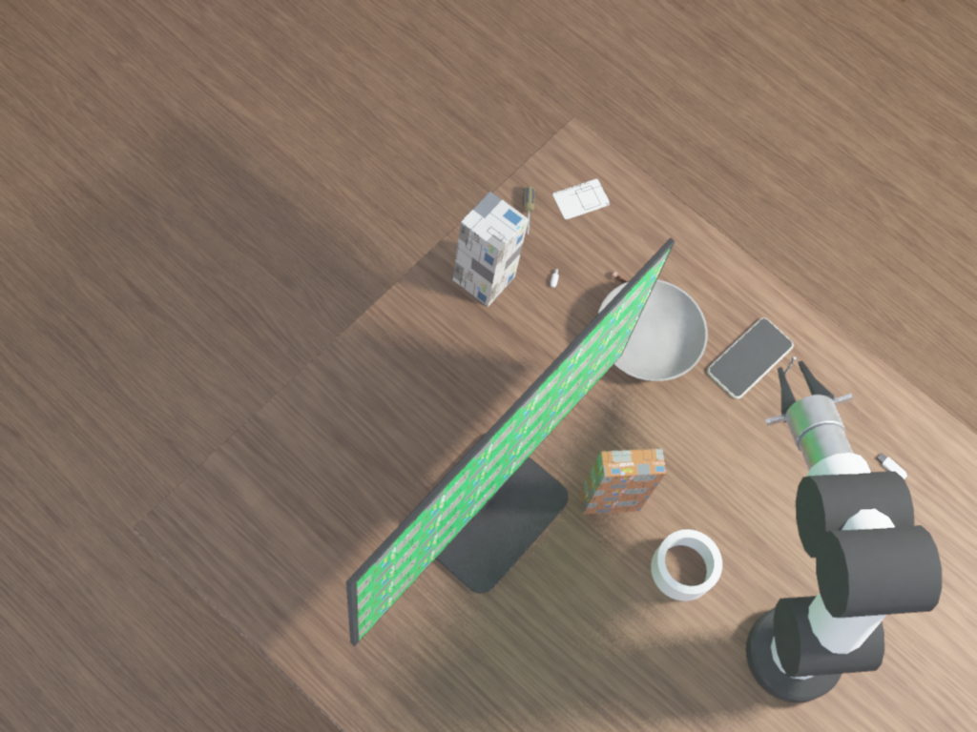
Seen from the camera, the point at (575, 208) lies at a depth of 217 centimeters.
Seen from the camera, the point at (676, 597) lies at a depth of 191 centimeters.
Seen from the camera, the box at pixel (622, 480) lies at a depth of 181 centimeters.
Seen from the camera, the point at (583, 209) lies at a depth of 217 centimeters.
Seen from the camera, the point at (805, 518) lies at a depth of 167 centimeters.
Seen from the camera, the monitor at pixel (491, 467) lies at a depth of 165 centimeters.
